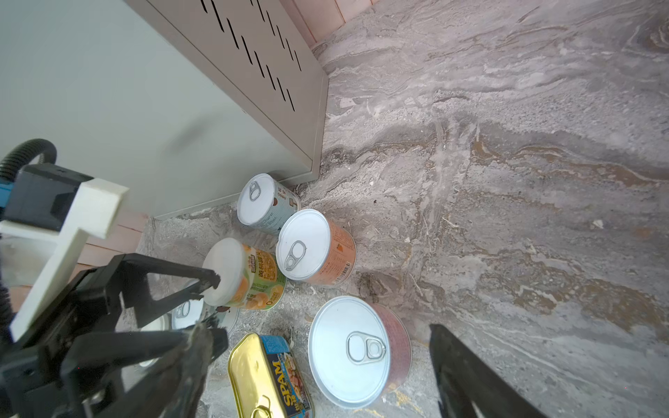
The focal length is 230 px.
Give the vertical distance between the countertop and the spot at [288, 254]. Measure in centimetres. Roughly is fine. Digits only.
6
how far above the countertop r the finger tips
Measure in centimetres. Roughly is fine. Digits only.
17
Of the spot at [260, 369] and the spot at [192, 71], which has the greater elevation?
spot at [192, 71]
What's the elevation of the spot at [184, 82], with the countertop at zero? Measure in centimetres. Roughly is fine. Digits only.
20
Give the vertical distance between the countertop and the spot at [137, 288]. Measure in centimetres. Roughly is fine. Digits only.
16
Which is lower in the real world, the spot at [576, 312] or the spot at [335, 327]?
spot at [576, 312]
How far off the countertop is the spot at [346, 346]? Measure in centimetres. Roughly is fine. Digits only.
6
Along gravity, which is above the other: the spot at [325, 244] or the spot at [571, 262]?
spot at [325, 244]
